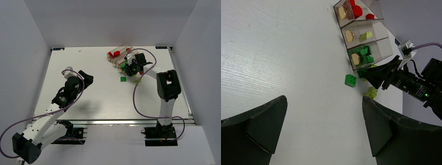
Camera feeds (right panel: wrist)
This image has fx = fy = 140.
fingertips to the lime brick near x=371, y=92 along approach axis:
0.228 m
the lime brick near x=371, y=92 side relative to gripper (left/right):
right
